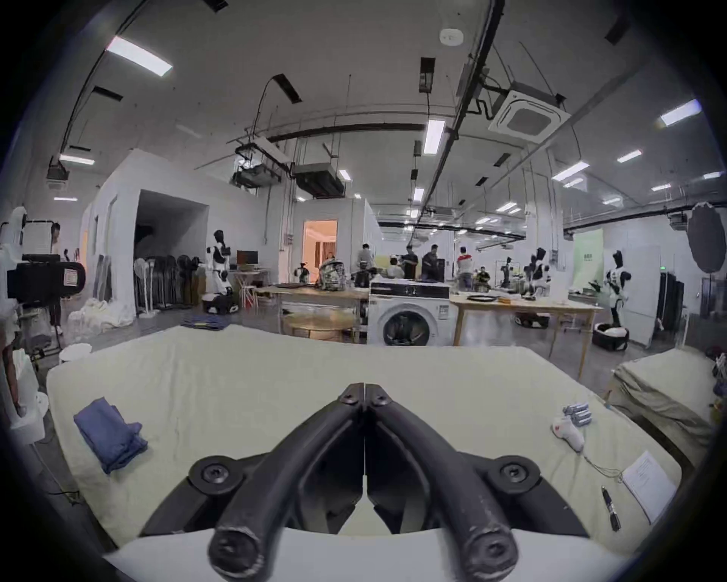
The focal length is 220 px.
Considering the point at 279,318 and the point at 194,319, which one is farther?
the point at 279,318

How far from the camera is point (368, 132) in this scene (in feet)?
18.654

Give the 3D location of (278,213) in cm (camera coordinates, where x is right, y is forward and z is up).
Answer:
(-258.4, 593.0, 234.0)

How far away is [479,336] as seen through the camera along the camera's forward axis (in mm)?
3253

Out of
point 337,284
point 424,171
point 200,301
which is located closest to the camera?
point 337,284

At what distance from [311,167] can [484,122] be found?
5.026 metres

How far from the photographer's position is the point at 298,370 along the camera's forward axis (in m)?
0.750

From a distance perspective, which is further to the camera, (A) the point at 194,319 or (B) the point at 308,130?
(B) the point at 308,130

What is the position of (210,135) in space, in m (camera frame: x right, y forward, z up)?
(-5.090, 4.676, 5.174)

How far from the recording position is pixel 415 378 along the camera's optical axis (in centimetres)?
72.7

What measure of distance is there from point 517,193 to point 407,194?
4.548m

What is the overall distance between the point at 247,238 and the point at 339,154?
4605 mm

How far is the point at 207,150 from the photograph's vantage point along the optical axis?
5.138m

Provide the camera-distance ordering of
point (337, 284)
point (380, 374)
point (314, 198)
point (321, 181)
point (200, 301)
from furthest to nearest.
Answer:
point (314, 198) > point (321, 181) > point (200, 301) > point (337, 284) > point (380, 374)

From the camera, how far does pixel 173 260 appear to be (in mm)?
3701

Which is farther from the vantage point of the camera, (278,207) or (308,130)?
(278,207)

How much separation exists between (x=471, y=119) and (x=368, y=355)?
6734mm

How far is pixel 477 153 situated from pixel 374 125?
4.866 m

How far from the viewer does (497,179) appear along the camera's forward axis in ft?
23.641

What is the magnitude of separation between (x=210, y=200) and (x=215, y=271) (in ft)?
7.247

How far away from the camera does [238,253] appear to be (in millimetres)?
4870

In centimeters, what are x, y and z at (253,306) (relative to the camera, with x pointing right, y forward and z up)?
(-240.1, 432.4, -33.9)

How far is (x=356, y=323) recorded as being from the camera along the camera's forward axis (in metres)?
1.923
